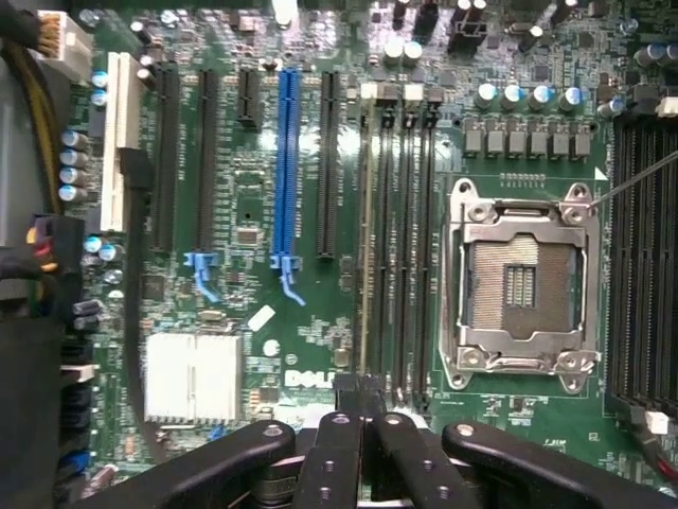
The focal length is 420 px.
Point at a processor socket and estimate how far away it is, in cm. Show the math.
Pixel: (521, 259)
Endpoints: (518, 372), (525, 201)
Apparent size = √((525 − 518)² + (372 − 201)²) = 171 px
Physical size ≈ 8.3 cm
Depth = focal length × physical size ÷ apparent size = 420 × 8.3 ÷ 171 = 20.4 cm
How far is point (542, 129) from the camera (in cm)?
20.4
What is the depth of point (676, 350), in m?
0.20
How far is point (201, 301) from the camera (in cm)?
21.0
